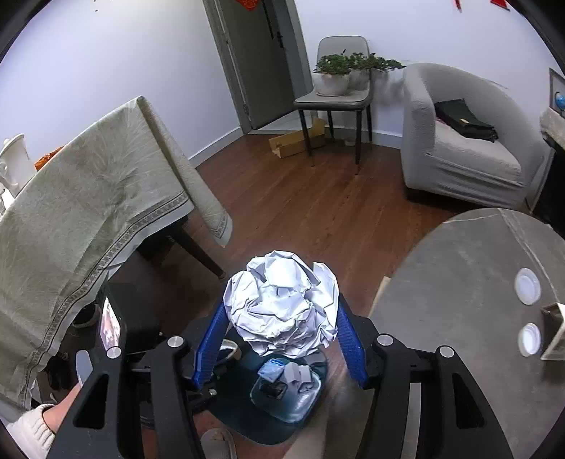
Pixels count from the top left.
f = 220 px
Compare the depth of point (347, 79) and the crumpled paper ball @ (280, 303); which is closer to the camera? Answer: I'd say the crumpled paper ball @ (280, 303).
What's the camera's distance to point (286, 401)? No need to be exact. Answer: About 49 cm from the camera.
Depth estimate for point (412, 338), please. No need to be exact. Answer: About 13 cm from the camera.
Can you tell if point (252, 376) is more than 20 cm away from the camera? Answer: Yes.
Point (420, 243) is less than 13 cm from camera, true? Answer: No.
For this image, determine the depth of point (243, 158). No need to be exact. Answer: It's 168 cm away.
